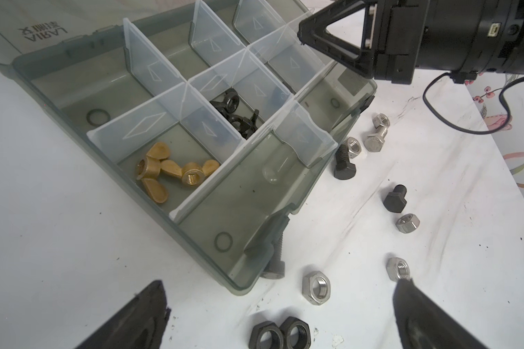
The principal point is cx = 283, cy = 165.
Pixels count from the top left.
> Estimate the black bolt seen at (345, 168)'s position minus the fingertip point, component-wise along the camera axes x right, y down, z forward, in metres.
(0.075, -0.043, 0.177)
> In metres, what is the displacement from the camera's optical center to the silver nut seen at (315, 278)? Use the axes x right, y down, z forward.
(0.032, 0.102, 0.217)
